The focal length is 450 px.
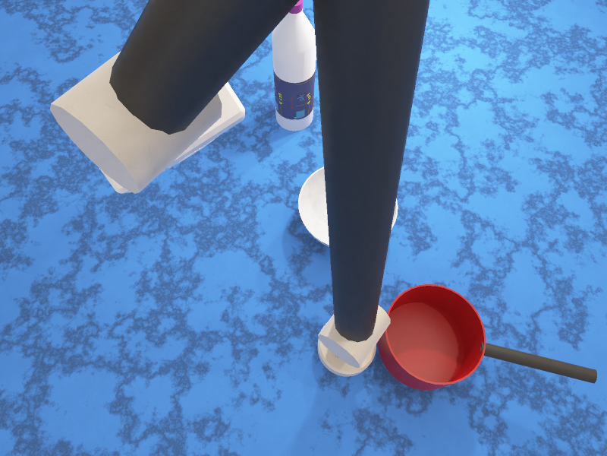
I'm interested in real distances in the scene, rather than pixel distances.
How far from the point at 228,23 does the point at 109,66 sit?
121 millimetres

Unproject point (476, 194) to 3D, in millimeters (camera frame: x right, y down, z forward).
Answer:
(380, -73, 997)

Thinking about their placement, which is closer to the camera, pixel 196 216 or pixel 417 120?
pixel 196 216

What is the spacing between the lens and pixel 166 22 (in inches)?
9.36

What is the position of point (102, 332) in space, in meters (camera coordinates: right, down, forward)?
(-0.377, 0.196, 0.850)

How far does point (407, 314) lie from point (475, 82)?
0.64 meters

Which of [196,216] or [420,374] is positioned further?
[196,216]

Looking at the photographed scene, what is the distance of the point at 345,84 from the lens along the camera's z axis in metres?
0.26

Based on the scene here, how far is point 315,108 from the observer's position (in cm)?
109.7

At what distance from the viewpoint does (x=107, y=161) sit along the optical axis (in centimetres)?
31.7

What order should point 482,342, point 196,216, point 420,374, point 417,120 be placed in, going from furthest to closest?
1. point 417,120
2. point 196,216
3. point 420,374
4. point 482,342

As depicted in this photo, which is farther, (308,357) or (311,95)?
(311,95)

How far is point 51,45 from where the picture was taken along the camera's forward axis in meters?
1.18

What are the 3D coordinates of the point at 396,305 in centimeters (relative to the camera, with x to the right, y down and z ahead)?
(17.4, 14.4, 84.5)

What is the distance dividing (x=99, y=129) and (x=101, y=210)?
74.6 cm

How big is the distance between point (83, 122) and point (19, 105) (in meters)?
1.00

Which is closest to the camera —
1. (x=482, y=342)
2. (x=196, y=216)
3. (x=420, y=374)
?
(x=482, y=342)

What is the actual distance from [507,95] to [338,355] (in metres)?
0.81

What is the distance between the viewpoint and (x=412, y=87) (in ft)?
0.89

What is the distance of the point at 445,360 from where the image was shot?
83.4 cm

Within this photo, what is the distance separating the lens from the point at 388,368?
2.694 feet

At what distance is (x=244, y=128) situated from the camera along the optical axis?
1.07m

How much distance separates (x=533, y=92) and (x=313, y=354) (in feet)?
2.79
